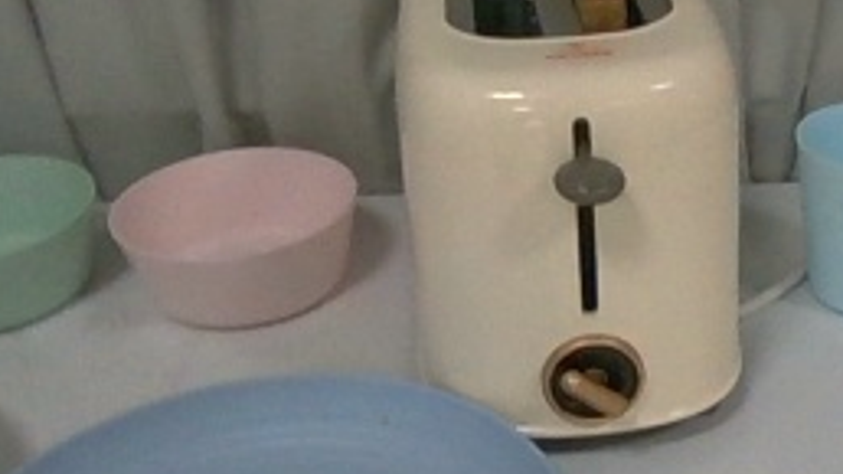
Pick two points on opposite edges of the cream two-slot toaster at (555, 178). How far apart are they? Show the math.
Physical size ≈ 12.4 cm
Opposite edges: (407, 184), (737, 172)
Apparent size = √((737 − 407)² + (184 − 172)²) = 330 px
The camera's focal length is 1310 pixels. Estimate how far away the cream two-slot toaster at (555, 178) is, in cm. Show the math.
Depth = focal length × physical size ÷ apparent size = 1310 × 12.4 ÷ 330 = 49.2 cm
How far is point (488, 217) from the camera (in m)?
0.475
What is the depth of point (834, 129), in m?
0.627
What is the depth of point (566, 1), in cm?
53.9
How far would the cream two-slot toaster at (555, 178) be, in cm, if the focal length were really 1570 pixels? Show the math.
Depth = focal length × physical size ÷ apparent size = 1570 × 12.4 ÷ 330 = 59.0 cm
